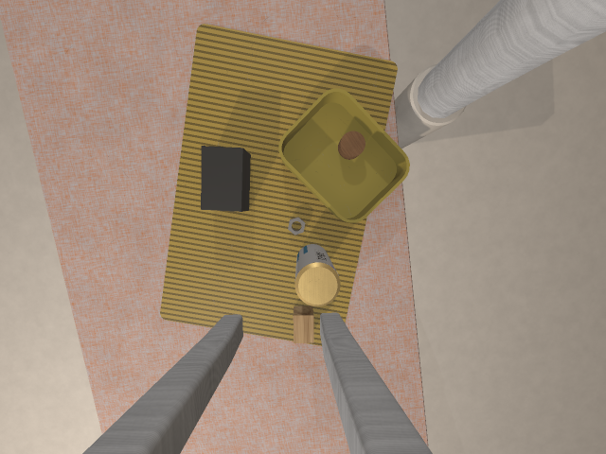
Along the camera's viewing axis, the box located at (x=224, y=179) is 34.9 centimeters out.
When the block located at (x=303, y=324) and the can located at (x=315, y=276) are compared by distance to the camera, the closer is the can.
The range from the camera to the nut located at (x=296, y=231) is 39.6 centimeters.
